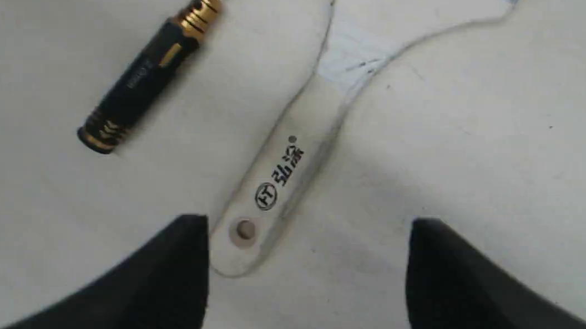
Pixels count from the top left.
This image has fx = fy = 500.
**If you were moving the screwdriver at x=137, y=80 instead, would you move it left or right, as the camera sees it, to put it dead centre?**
Right.

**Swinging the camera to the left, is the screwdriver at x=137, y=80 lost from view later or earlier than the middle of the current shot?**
Later.

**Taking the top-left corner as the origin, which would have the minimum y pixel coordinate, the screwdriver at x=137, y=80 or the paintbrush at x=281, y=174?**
The screwdriver.

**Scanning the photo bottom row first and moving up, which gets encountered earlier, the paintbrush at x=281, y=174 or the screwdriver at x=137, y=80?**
The paintbrush.

